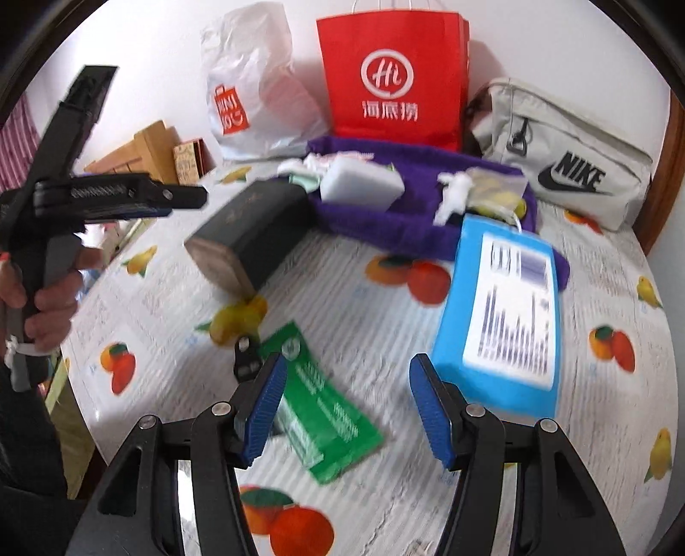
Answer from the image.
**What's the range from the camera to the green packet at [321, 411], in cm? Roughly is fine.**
approx. 17 centimeters

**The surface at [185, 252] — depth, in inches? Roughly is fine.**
approx. 12 inches

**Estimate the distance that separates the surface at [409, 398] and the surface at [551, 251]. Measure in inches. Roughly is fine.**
approx. 7 inches

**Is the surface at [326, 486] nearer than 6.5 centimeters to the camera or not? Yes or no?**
no

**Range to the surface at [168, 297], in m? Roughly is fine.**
approx. 0.26 meters

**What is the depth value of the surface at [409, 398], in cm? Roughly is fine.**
approx. 18 centimeters

